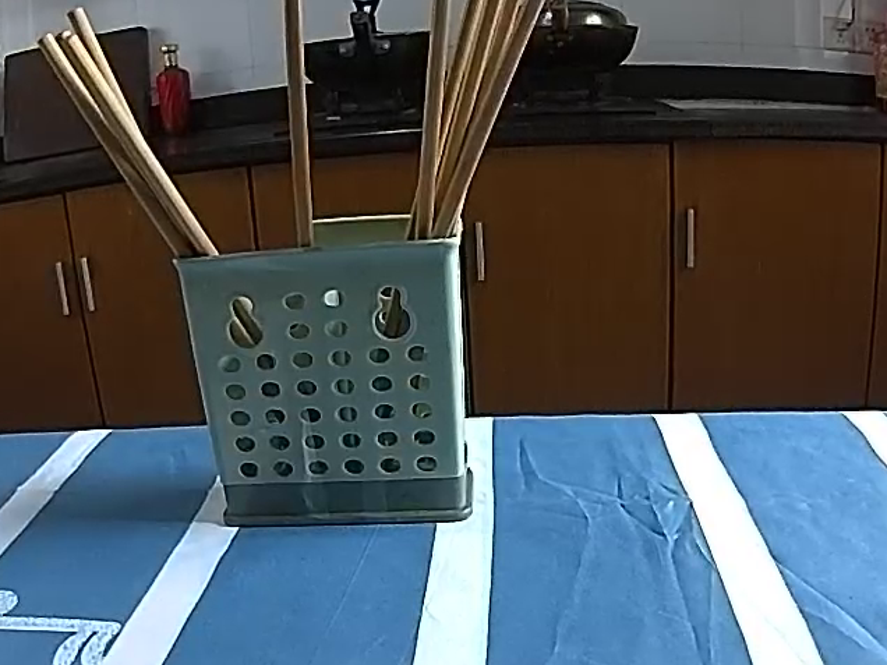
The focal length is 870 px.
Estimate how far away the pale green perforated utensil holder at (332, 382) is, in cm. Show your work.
True size: about 12.8 cm
Edges: (198, 380), (462, 365)
Size in pixels = sqrt((462 - 198)^2 + (380 - 365)^2) = 264 px
Depth = focal length * true size / size in pixels = 870 * 12.8 / 264 = 42.2 cm
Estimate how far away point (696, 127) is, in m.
1.40
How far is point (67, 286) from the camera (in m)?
1.54
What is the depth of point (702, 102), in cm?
187.0
